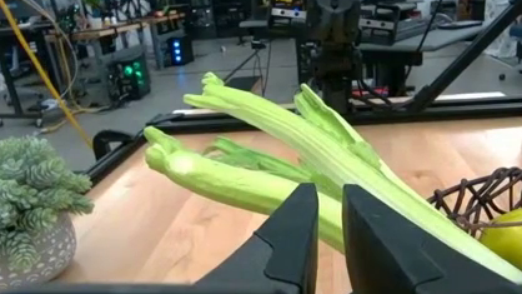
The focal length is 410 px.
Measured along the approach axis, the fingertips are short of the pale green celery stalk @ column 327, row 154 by 0.080 meters.
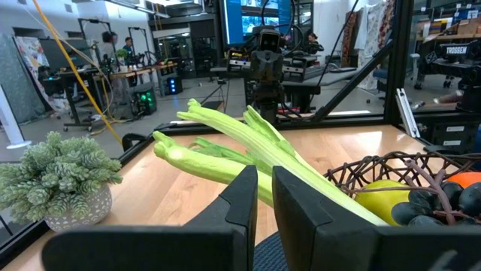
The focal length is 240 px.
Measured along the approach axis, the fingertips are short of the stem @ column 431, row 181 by 0.052 meters.
